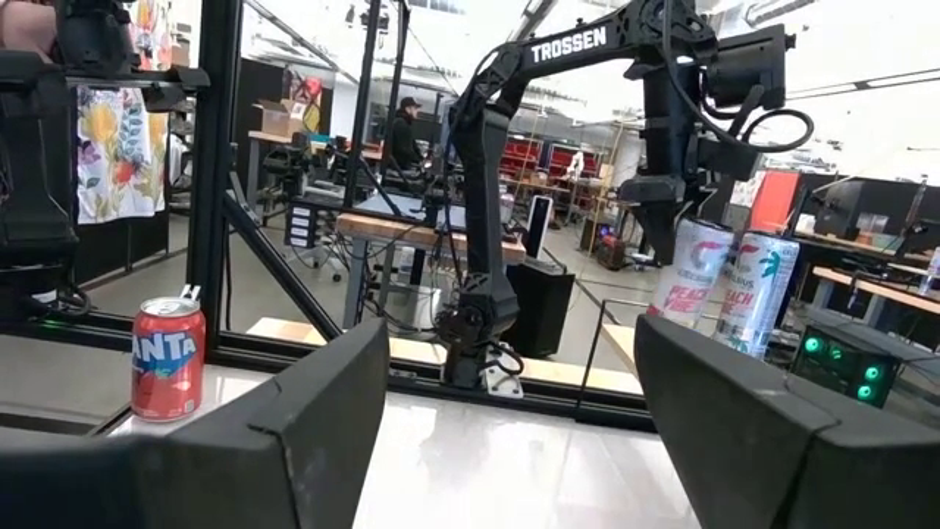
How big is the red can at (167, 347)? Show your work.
Physical size ~ 12.7 cm
Edges: (166, 421), (169, 297)
Size in the image = sqrt((169 - 166)**2 + (421 - 297)**2) = 124 px
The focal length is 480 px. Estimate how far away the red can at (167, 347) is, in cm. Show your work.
Distance = focal length * physical size / size in the image = 480 * 12.7 / 124 = 49.2 cm
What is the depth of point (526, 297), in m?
2.666
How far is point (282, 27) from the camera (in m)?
4.204
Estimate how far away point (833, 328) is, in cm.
297.3
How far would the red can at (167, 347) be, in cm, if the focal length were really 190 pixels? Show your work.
Distance = focal length * physical size / size in the image = 190 * 12.7 / 124 = 19.5 cm
